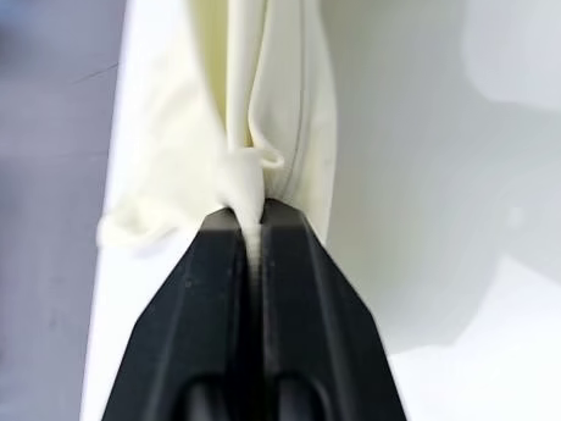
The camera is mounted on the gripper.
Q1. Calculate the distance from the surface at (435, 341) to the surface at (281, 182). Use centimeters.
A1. 13.0 cm

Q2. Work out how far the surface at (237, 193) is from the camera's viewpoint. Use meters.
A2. 0.080 m

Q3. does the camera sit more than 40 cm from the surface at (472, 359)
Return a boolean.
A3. false

